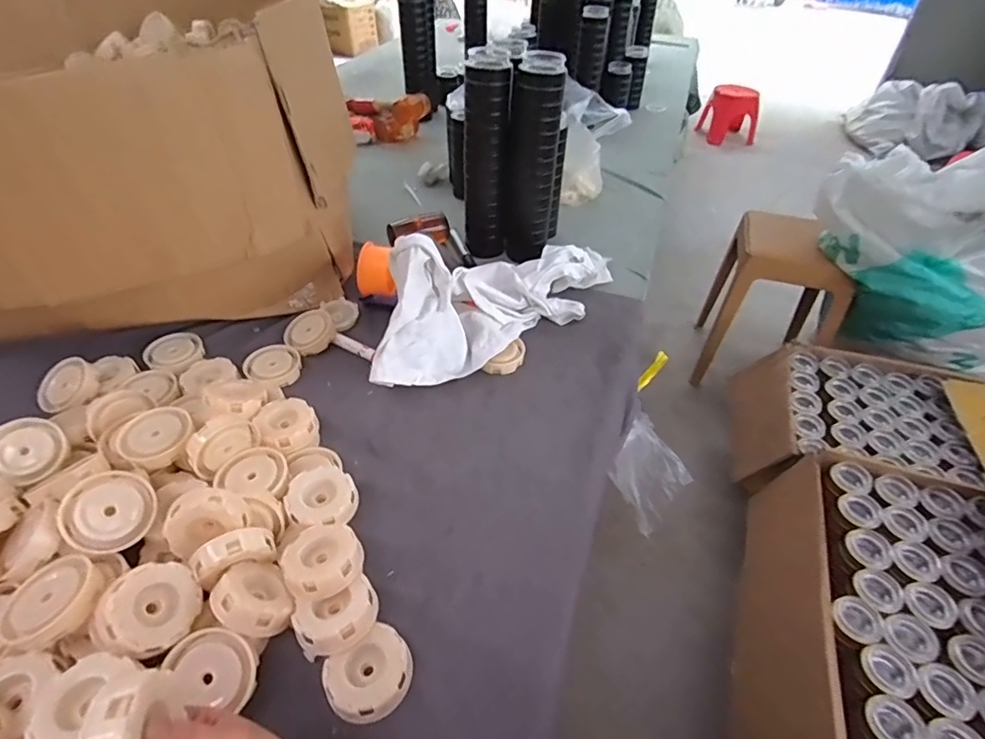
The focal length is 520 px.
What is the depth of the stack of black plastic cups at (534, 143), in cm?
81.7
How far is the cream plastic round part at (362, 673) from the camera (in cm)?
41.3
